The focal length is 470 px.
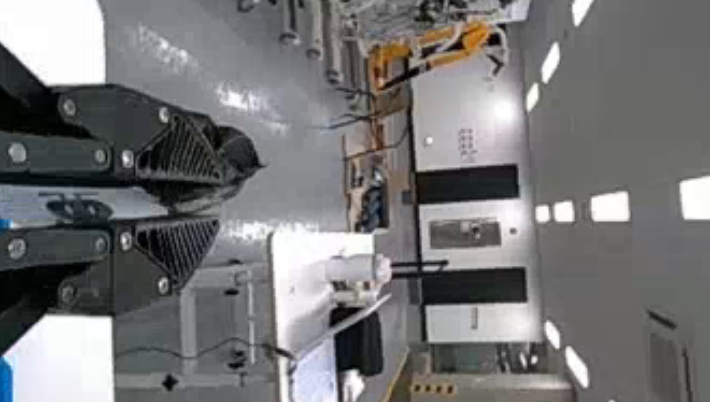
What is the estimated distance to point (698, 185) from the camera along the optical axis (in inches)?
116.55

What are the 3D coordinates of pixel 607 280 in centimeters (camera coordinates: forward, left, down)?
(494.9, -273.7, 86.2)

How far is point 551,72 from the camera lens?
21.926 feet

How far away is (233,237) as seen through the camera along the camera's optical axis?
8.042 feet

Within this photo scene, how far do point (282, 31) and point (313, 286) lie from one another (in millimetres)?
2349

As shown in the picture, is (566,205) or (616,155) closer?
(616,155)

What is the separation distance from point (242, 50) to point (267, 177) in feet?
2.512

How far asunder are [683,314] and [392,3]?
3.485 meters

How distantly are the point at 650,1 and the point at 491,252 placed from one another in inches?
211.82

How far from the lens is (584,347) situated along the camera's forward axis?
608.2 cm

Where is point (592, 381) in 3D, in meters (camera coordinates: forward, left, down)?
(5.811, -3.023, 2.300)

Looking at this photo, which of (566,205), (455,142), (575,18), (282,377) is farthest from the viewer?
(455,142)

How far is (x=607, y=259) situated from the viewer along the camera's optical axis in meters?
4.898

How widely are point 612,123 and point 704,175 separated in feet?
5.509

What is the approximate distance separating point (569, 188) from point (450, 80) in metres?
2.879

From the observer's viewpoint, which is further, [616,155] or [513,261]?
[513,261]

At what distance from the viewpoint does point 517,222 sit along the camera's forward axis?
26.773 feet

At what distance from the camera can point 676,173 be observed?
3252 millimetres

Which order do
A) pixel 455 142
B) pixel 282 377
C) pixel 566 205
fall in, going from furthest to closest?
1. pixel 455 142
2. pixel 566 205
3. pixel 282 377

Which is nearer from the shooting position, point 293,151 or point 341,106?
point 293,151

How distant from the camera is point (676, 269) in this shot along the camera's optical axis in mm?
3359

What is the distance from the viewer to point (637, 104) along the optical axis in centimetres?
381.9

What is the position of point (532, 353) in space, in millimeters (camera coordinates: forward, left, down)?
(8100, -3128, 2692)
